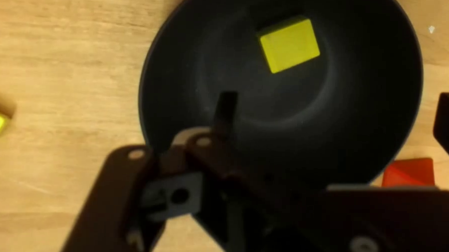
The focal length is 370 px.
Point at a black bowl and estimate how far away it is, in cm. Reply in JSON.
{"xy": [326, 114], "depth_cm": 27.7}
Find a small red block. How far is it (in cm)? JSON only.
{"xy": [410, 172], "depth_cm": 32.7}
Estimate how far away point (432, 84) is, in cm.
31.1
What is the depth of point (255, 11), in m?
0.250
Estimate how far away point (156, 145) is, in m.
0.209
